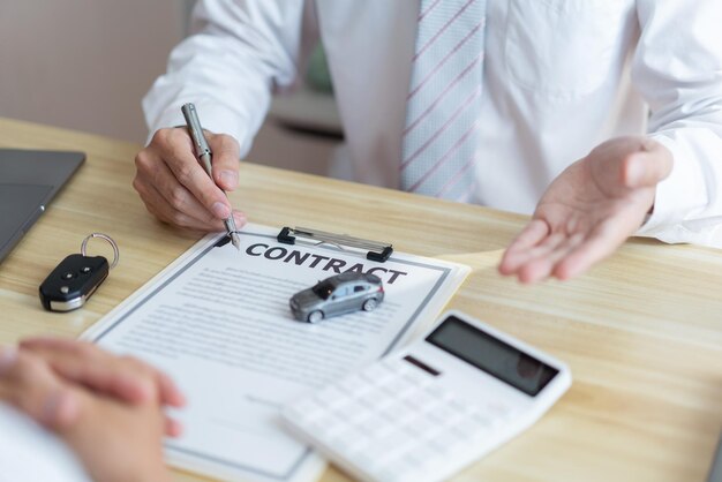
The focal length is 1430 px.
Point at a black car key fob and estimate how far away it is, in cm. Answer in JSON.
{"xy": [76, 278], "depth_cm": 118.0}
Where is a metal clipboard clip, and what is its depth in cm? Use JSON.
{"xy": [338, 241], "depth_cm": 125.8}
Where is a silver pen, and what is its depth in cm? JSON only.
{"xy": [207, 162], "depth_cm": 130.5}
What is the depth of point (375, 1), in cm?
155.6
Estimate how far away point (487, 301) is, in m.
1.187
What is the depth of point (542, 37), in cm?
148.6
